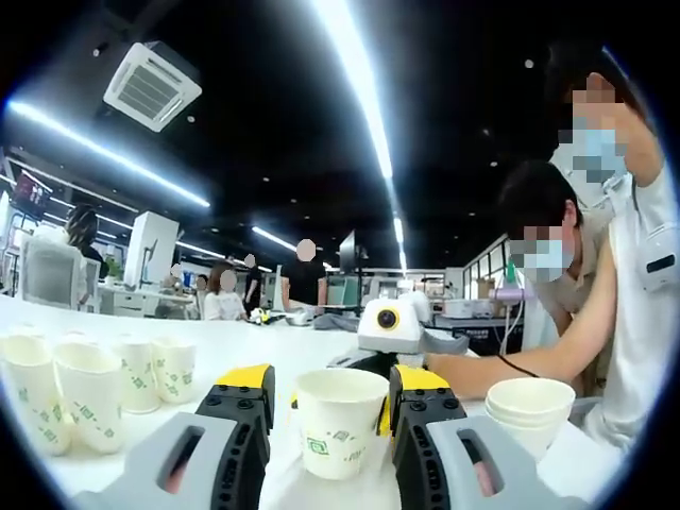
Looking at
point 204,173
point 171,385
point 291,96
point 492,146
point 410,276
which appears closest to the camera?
point 171,385

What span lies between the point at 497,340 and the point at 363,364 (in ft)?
9.901

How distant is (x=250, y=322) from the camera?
1154mm

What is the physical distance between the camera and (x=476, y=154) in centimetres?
216.0

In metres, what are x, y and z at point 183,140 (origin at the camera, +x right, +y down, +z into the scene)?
(-1.962, -1.603, 2.042)

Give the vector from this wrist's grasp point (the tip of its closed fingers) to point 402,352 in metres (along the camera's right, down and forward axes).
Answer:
(0.077, 0.048, 0.112)

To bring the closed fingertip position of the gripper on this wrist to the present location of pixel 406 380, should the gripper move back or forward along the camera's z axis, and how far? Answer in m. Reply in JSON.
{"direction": "back", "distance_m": 0.036}

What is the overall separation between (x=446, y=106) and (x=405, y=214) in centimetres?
243.1

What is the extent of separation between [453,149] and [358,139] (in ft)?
3.802

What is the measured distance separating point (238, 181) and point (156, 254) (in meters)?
3.113

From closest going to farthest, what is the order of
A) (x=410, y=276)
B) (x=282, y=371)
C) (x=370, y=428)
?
(x=370, y=428) → (x=282, y=371) → (x=410, y=276)

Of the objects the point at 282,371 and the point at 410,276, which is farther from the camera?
the point at 410,276

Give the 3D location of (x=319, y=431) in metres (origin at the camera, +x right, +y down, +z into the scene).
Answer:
(-0.012, 0.109, 0.119)

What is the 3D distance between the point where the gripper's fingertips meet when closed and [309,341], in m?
0.755

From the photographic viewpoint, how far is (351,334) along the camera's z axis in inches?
43.44

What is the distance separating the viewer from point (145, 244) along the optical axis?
148.97 inches

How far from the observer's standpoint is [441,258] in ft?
19.360

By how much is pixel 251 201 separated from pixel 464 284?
5673 mm

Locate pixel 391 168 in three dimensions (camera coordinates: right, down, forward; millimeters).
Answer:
(711, -1273, 2677)

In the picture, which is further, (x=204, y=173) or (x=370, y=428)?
(x=204, y=173)

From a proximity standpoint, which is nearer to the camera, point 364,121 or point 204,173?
point 364,121

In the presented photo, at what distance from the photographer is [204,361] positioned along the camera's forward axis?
393mm

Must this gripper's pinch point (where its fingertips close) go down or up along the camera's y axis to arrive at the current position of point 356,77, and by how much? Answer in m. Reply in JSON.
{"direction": "up", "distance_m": 1.525}

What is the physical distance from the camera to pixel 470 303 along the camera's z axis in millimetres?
2624

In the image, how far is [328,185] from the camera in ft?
10.696

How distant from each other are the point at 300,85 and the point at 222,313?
2091 millimetres

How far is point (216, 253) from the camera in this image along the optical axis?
541.0cm
